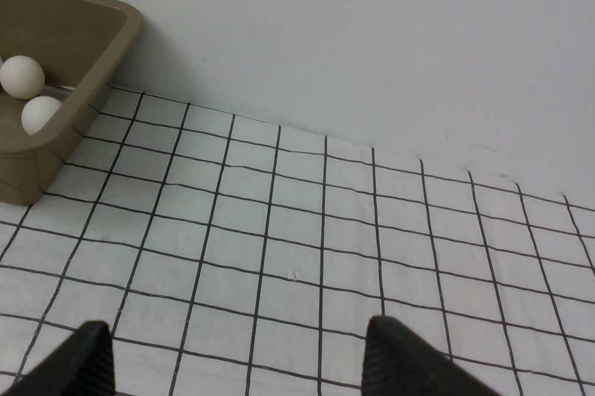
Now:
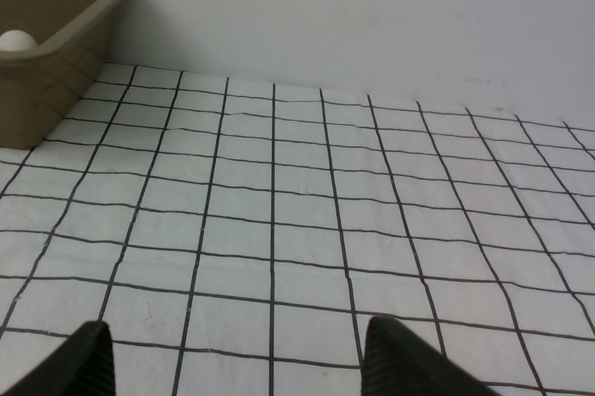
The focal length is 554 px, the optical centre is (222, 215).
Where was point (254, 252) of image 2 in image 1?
[234, 353]
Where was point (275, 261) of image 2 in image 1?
[252, 366]
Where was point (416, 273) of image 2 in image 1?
hidden
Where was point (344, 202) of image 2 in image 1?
[328, 293]
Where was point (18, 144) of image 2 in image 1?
[17, 200]
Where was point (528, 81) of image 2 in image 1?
[536, 155]
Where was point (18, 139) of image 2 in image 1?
[17, 194]
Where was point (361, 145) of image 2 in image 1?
[356, 218]
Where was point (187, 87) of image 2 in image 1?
[191, 127]
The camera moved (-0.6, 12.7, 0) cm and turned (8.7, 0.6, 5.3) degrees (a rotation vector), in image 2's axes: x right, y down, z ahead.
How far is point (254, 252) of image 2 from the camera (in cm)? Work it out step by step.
Match in image 1: (234, 353)
Lens distortion: small
Without the rotation = (234, 353) rotated by (-8.7, -0.6, -5.3) degrees = (246, 445)
Parallax in y = 445 - 252 = 193 px
Pixels from centre = 445 - 215 = 230 px
Depth = (focal length * move down - pixels from centre * move ahead) / parallax = (554 * 12.7 - 230 * 0) / 193 = (7035.8 - 0) / 193 = 7035.8 / 193 = 36.5 cm
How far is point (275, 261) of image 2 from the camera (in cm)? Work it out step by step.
Match in image 1: (252, 366)
Lens distortion: small
Without the rotation = (252, 366) rotated by (-8.7, -0.6, -5.3) degrees = (266, 457)
Parallax in y = 457 - 261 = 196 px
Pixels from centre = 457 - 215 = 242 px
Depth = (focal length * move down - pixels from centre * move ahead) / parallax = (554 * 12.7 - 242 * 0) / 196 = (7035.8 - 0) / 196 = 7035.8 / 196 = 35.9 cm
